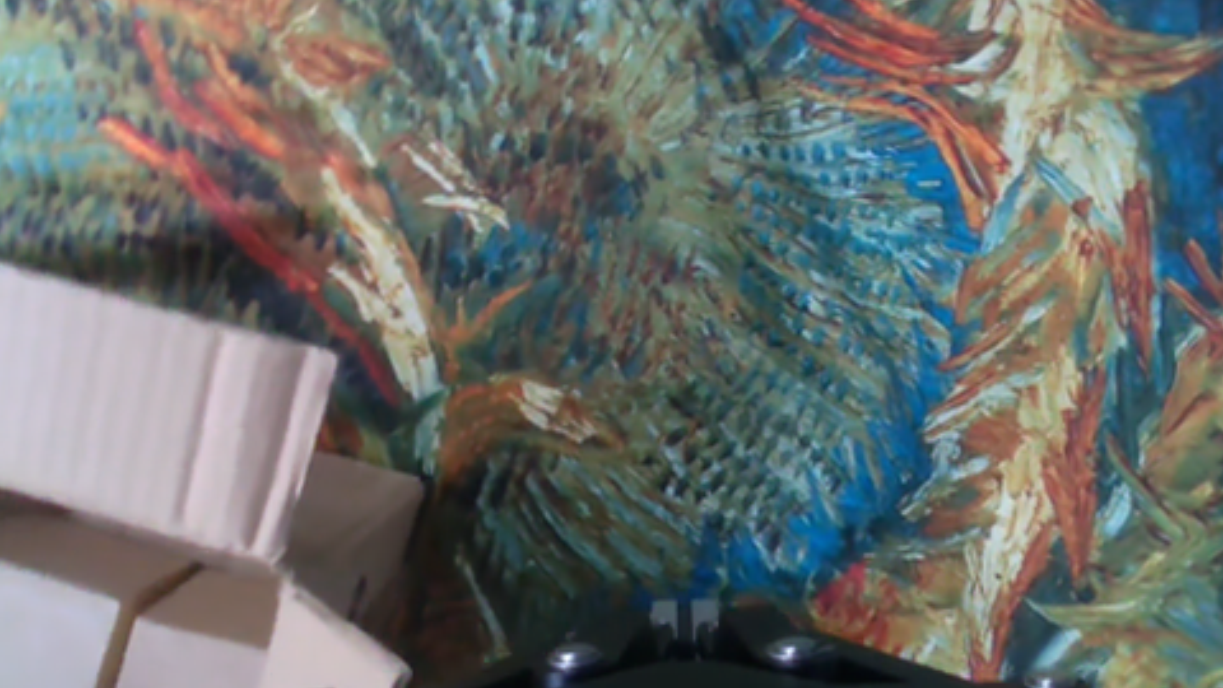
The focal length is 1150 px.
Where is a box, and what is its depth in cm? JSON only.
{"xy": [146, 408], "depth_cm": 26.6}
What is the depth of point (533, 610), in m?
0.415
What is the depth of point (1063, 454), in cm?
42.1
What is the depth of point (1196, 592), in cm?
42.2
